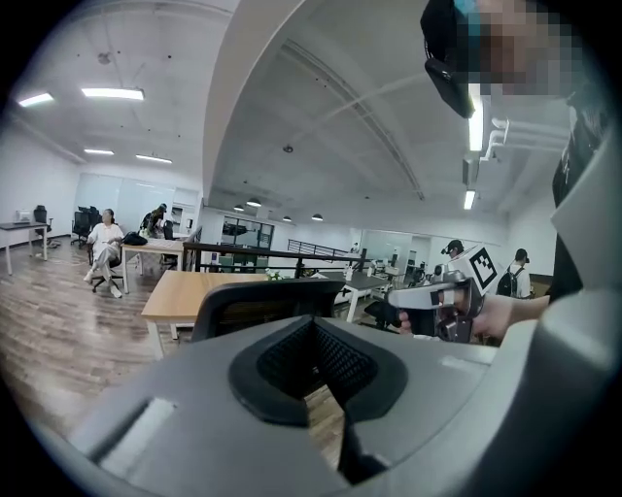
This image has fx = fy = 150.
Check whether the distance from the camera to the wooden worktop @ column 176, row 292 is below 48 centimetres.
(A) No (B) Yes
A
